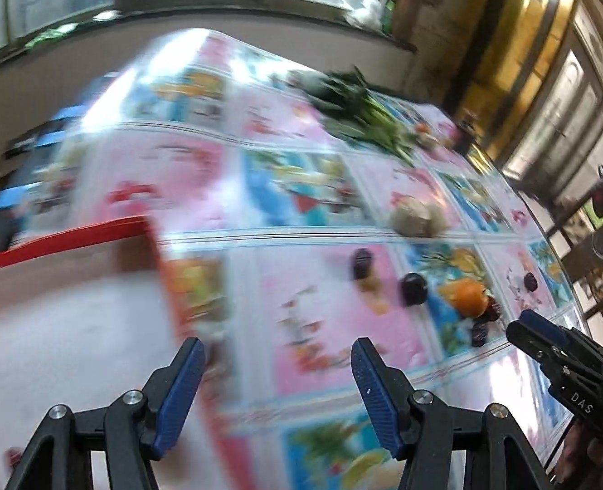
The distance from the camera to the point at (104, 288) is 0.172 metres.
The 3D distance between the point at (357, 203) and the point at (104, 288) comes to 0.259 metres.
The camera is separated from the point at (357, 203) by 0.302 metres.
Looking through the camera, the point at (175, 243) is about 0.219 metres away.
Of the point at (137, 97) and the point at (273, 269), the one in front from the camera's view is the point at (273, 269).
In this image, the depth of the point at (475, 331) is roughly 0.222 metres.
